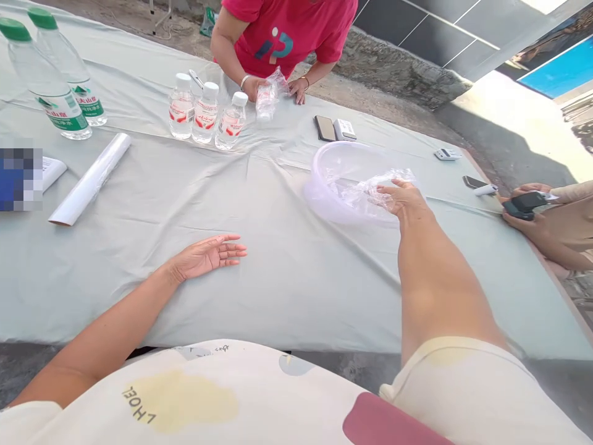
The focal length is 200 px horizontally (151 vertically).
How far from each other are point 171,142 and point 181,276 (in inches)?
18.03

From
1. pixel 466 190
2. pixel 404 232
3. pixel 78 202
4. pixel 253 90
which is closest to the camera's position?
pixel 78 202

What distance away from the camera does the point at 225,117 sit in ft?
1.45

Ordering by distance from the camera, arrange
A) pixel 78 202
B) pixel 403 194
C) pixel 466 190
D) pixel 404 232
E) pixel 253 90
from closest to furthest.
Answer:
pixel 78 202 → pixel 404 232 → pixel 403 194 → pixel 253 90 → pixel 466 190

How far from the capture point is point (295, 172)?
0.64 meters

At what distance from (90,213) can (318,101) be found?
107.9 centimetres

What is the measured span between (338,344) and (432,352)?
275 millimetres

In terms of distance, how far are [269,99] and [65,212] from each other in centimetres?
68.7

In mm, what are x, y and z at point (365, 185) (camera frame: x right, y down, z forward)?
(164, -124, 585)

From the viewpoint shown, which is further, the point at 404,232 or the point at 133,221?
the point at 404,232

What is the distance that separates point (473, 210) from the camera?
1114 millimetres

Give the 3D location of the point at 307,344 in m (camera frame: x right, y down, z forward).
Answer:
(0.016, 0.321, 0.422)

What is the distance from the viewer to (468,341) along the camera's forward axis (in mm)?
234

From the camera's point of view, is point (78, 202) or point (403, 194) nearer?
point (78, 202)

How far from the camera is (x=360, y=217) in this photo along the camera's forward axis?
25.56 inches

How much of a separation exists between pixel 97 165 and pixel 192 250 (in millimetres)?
317

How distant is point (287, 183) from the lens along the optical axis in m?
0.60

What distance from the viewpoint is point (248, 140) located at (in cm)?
60.3

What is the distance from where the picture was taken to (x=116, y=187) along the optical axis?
33.0 cm

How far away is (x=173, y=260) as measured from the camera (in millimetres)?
309

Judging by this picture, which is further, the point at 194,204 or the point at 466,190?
the point at 466,190

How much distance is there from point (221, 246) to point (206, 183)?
0.21 m

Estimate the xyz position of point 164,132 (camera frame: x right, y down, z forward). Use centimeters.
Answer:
(-35.6, -33.0, 46.3)
